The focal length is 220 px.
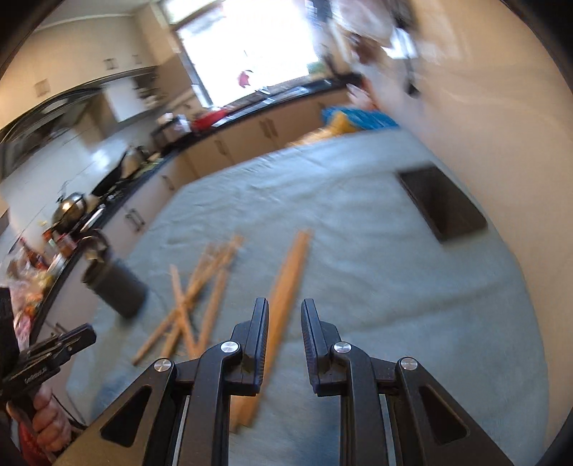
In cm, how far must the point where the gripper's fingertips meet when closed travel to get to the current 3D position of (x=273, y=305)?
9.1

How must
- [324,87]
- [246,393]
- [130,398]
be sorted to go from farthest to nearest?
[324,87] → [246,393] → [130,398]

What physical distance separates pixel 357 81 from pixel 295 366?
148.0 centimetres

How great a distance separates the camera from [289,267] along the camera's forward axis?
24.8cm

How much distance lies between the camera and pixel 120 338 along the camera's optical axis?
259 millimetres

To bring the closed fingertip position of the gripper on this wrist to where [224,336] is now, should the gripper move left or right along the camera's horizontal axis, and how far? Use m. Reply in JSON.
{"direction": "left", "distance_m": 0.063}

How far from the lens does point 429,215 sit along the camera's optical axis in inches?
8.59

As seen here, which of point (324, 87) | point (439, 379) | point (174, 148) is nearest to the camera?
point (439, 379)

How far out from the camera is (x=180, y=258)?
1.157 feet

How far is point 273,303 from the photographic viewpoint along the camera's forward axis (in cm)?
21.9

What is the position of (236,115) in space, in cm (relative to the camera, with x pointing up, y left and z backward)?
(102.6, 35.7, -146.9)

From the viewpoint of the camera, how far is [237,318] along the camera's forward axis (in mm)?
224

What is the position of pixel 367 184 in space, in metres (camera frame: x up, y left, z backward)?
(0.097, -0.132, -0.315)

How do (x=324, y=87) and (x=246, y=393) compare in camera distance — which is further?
(x=324, y=87)

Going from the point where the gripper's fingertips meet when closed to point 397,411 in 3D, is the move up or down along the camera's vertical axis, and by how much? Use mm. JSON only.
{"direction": "down", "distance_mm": 19}

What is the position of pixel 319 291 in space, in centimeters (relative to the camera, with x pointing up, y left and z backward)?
(-4.5, -3.6, -21.4)

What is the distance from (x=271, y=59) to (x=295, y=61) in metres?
0.215

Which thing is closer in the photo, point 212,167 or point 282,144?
point 282,144

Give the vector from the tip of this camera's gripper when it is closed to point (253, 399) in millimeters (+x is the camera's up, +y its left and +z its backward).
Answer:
(-90, 25, -20)

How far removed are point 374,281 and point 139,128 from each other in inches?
94.65

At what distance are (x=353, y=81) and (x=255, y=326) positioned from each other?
1.496m

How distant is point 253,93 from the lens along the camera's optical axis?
66.54 inches

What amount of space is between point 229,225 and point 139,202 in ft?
3.615

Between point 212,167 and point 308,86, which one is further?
point 212,167

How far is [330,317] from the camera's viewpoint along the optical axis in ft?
0.622

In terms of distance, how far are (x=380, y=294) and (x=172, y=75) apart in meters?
2.425

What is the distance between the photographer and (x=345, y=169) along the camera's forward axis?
0.371m
